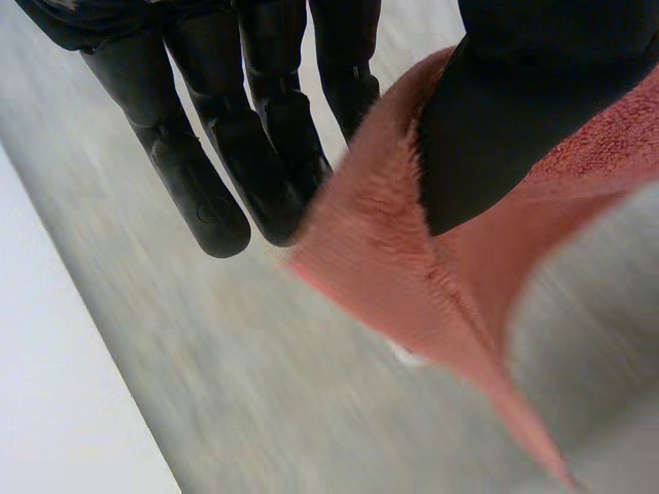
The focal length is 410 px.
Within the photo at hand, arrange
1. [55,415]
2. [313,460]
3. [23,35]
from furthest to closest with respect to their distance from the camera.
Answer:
[23,35] → [313,460] → [55,415]

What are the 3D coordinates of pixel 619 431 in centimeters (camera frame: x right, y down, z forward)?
(36.7, 23.1, 50.9)

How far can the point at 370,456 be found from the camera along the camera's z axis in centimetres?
51.9

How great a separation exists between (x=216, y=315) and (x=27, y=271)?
24.9cm

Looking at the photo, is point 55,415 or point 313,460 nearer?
point 55,415

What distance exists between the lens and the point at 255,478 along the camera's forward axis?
52.1 centimetres

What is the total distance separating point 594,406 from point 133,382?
2.015 ft

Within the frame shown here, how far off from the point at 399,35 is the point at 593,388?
585mm

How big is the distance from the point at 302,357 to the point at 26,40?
697mm

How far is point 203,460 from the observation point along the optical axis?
1.736 ft

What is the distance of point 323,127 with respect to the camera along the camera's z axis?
614 millimetres

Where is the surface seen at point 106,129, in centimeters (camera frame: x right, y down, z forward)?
(-35.3, -19.2, 63.3)

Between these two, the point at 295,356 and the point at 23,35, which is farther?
the point at 23,35

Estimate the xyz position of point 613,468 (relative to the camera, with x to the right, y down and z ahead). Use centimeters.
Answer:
(33.5, 25.9, 47.5)

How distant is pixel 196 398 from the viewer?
0.55 meters

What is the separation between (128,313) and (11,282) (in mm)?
141

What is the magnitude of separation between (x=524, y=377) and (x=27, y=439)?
56.0 cm

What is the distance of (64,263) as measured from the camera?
23.24 inches

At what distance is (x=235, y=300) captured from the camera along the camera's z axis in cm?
57.0

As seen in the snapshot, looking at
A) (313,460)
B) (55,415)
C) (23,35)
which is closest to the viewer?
(55,415)

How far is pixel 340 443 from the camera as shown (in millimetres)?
525

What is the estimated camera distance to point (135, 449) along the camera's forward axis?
0.49m
